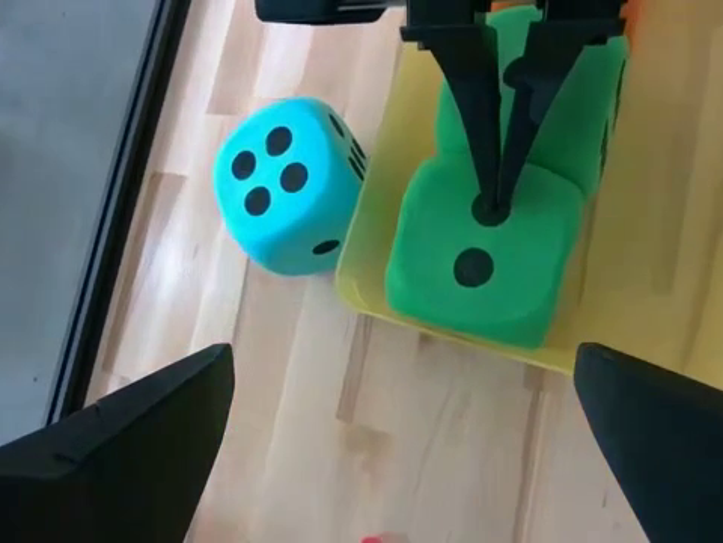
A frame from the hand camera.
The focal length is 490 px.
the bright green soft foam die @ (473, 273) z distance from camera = 8.3 inches.
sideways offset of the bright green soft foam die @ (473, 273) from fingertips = 1.5 inches right.
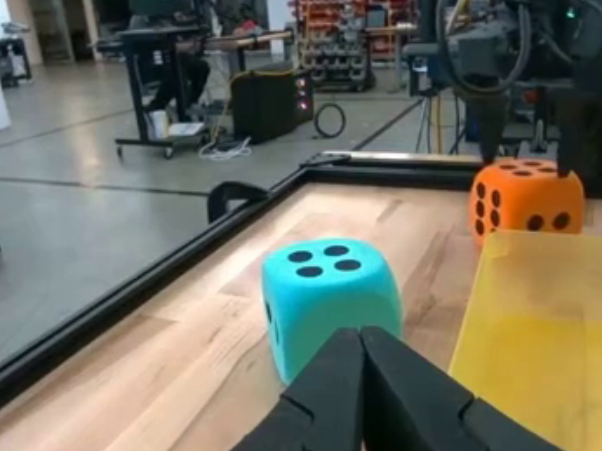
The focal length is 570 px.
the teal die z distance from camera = 13.6 inches.
